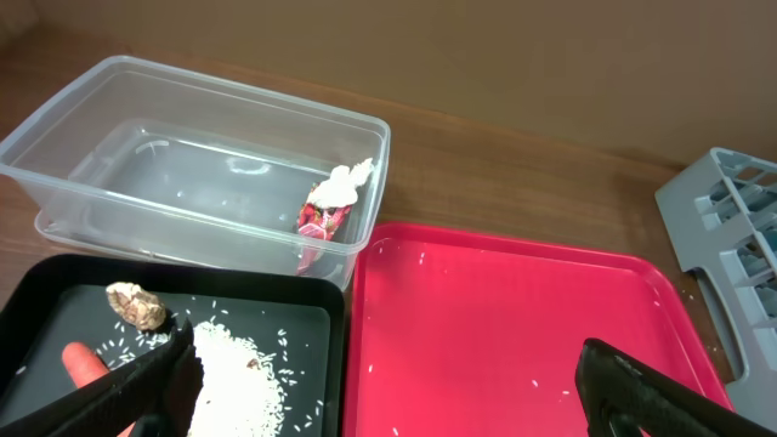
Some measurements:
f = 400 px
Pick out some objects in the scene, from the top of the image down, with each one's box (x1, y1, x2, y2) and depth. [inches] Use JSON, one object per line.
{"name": "clear plastic container", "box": [0, 56, 390, 288], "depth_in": 18.2}
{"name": "gray plastic basket", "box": [656, 148, 777, 431], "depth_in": 20.4}
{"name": "red and white wrapper", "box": [297, 203, 351, 274], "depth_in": 17.5}
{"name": "red tray", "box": [344, 223, 731, 437], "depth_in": 16.2}
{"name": "black tray", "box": [0, 255, 345, 436], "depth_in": 13.8}
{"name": "brown mushroom", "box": [106, 282, 166, 330], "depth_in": 13.5}
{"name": "white rice pile", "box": [188, 322, 285, 437], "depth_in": 13.2}
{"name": "orange sausage", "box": [62, 342, 132, 437], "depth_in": 12.0}

